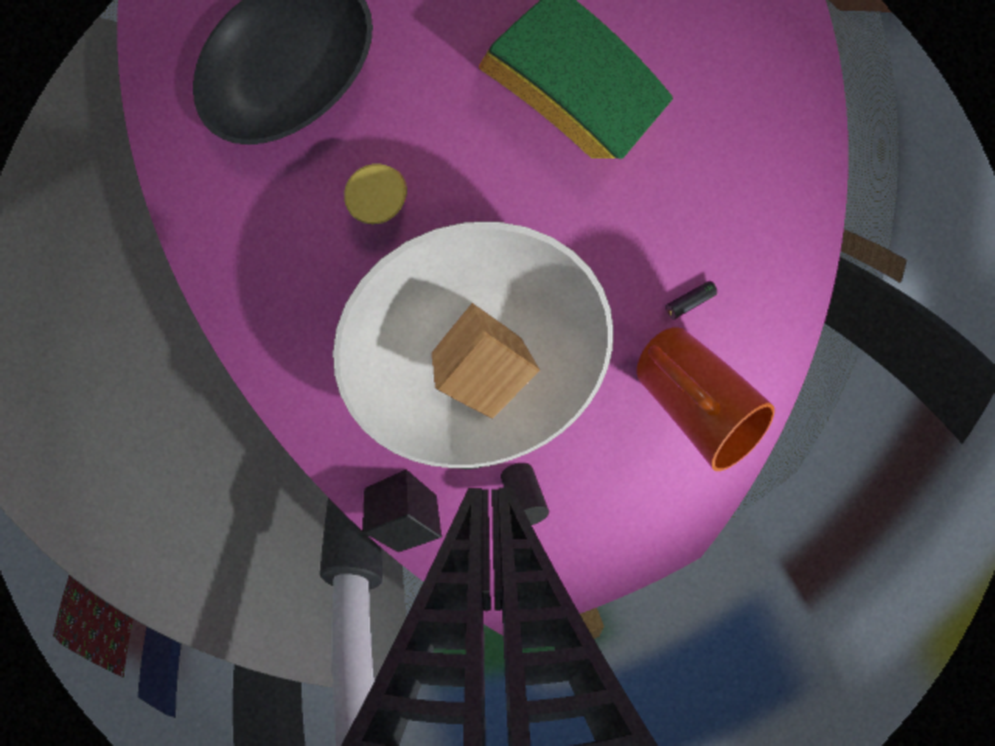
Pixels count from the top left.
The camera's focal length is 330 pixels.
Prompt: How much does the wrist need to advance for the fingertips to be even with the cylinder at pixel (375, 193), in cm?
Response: 8.3 centimeters

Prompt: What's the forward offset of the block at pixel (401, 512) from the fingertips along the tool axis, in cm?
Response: 9.3 centimeters

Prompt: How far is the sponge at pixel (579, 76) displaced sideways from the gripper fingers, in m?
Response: right: 0.045 meters

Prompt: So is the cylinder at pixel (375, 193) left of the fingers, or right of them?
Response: left

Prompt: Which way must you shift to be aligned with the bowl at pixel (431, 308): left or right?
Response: left

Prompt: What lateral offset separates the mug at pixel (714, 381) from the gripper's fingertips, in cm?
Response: right: 16.0 centimeters

